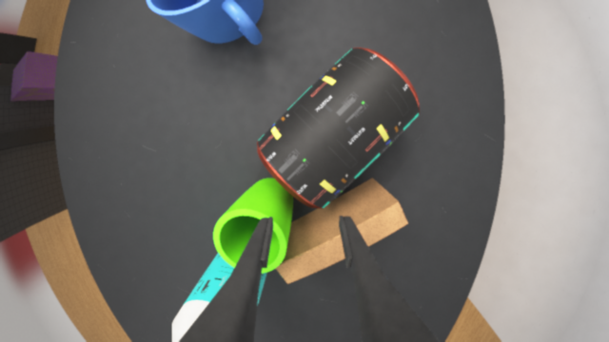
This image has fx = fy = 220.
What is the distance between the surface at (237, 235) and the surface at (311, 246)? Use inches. 2.3 inches
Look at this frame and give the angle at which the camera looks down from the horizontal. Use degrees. 78°
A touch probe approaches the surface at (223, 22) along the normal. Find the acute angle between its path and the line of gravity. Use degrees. 87°
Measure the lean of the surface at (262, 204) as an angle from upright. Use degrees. 0°
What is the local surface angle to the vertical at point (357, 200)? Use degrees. 0°
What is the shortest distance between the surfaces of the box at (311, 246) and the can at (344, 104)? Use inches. 0.5 inches
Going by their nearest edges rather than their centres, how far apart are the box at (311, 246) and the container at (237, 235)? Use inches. 0.3 inches
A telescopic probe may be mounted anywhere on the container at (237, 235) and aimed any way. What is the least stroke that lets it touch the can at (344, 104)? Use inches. 0.6 inches
